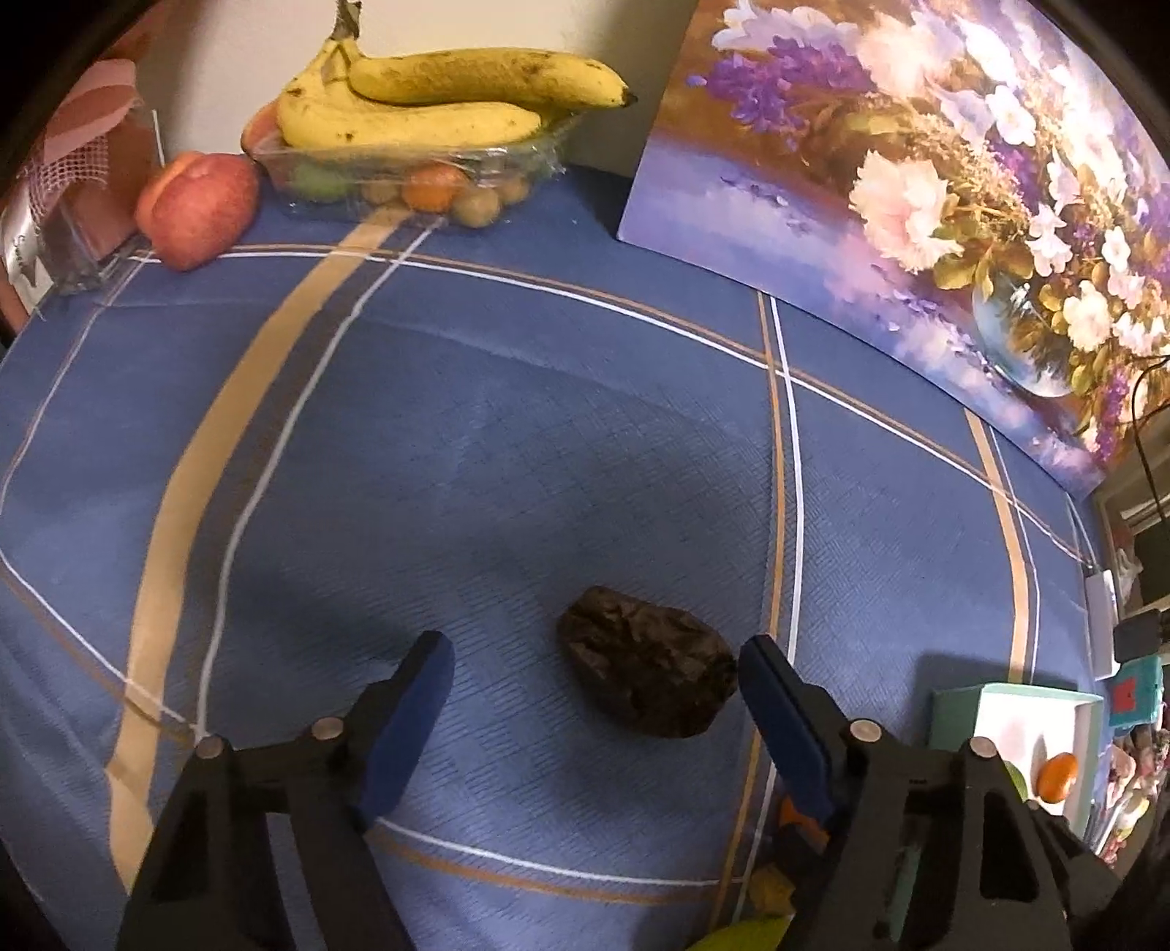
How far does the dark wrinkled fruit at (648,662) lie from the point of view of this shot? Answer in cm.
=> It's roughly 11.8 centimeters from the lens.
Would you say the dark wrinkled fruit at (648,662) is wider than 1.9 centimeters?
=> yes
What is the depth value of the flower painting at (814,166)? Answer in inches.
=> Its depth is about 6.4 inches.
